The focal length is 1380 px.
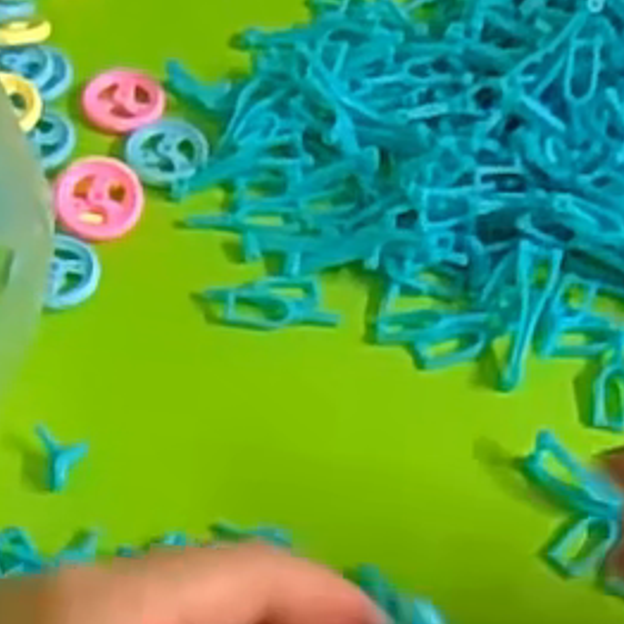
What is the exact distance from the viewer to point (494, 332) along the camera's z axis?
1.486 ft

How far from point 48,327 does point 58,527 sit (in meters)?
0.073

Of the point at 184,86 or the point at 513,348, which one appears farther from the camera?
the point at 184,86

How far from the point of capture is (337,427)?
0.433 meters

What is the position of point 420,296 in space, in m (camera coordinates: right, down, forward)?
(0.035, -0.005, 0.459)

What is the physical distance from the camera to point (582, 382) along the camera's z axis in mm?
447

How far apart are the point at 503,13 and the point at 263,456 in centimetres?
19.1

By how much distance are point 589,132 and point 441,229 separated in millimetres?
62

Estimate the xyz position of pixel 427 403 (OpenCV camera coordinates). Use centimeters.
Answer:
(3.6, 2.9, 43.9)

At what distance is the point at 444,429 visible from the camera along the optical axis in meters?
0.434

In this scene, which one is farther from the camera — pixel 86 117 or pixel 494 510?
pixel 86 117

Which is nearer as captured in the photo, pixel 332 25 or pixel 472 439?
pixel 472 439

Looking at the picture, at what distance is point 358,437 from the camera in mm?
431

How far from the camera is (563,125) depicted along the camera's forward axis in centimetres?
48.1

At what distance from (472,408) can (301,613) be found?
0.496 feet

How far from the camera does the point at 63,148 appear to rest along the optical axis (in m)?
0.480

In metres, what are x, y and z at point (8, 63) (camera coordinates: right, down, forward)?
(-0.108, -0.088, 0.492)

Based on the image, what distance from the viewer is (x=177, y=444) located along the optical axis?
0.420m

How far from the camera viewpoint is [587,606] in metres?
0.400

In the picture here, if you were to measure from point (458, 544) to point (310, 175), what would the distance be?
141 mm

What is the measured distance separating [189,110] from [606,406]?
177 mm
